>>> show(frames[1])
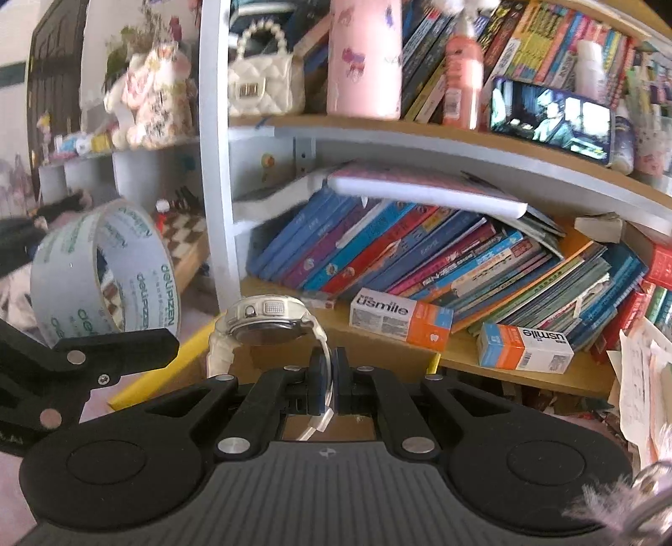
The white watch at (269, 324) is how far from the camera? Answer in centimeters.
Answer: 13.4 centimetres
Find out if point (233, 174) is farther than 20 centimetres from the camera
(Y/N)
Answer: Y
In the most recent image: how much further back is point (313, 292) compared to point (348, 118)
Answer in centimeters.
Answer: 19.8 centimetres
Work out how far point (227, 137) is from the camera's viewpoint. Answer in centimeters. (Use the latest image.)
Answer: 39.6 centimetres
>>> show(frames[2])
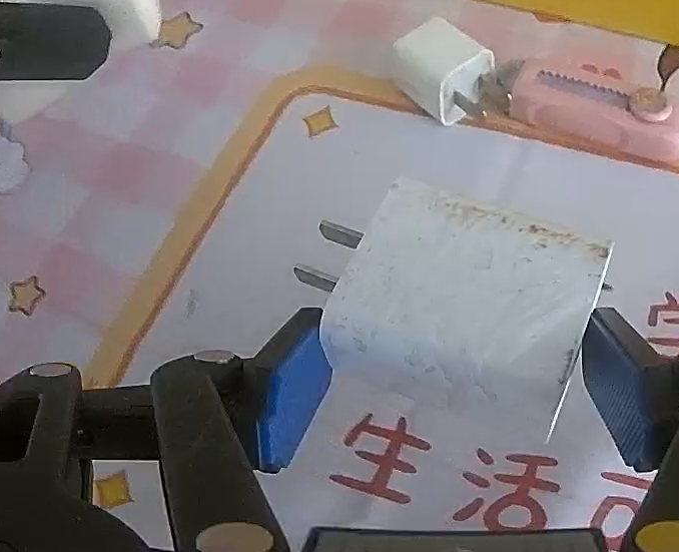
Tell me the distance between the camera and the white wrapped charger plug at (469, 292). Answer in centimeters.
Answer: 13.3 centimetres
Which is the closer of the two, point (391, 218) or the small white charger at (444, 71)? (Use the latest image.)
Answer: point (391, 218)
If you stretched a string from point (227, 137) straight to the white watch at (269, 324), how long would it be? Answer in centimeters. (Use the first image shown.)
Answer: 35.9 centimetres
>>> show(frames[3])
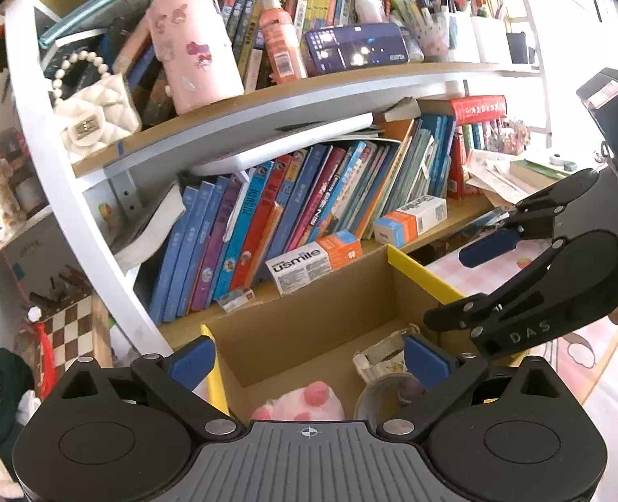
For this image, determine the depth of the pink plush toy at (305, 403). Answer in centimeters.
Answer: 24.4 centimetres
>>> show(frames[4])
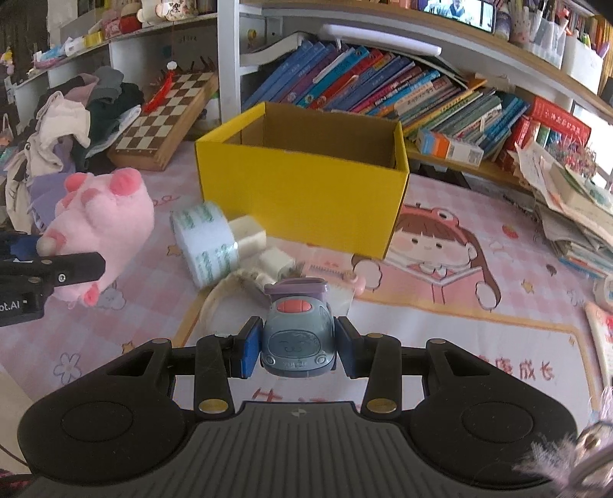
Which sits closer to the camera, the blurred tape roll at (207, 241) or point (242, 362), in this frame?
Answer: point (242, 362)
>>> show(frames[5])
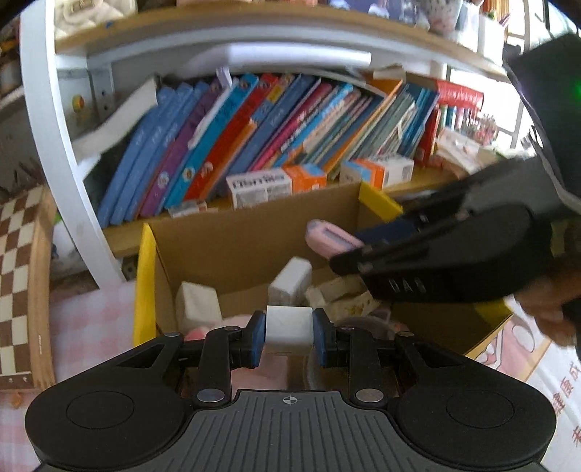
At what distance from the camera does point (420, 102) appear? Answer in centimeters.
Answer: 45.7 centimetres
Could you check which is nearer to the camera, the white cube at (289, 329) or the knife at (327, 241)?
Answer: the white cube
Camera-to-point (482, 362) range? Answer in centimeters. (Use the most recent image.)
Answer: 22.8 centimetres
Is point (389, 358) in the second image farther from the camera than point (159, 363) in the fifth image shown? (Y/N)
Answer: Y
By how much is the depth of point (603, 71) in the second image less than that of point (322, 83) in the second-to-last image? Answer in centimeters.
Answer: 26.1 centimetres
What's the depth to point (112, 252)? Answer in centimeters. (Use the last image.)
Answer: 31.7 centimetres
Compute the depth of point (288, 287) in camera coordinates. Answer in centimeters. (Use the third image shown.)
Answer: 45.4 centimetres
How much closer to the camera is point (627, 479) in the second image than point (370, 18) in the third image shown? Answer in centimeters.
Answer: 16.7 centimetres
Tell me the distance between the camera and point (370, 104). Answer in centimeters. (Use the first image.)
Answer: 29.4 centimetres
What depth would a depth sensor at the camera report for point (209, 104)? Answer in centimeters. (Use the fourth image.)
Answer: 60.3 centimetres
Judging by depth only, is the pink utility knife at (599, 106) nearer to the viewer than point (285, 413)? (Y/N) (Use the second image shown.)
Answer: N
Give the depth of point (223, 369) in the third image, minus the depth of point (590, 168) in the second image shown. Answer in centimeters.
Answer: 4.3 centimetres
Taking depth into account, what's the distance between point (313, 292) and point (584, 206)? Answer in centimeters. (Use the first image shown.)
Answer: 52.4 centimetres
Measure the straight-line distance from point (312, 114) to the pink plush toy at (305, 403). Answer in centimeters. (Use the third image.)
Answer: 54.7 centimetres
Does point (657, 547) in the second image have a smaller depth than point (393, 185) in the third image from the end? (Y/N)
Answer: Y
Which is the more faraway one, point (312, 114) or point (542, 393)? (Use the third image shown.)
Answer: point (312, 114)
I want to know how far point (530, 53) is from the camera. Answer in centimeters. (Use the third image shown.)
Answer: 44.2 centimetres
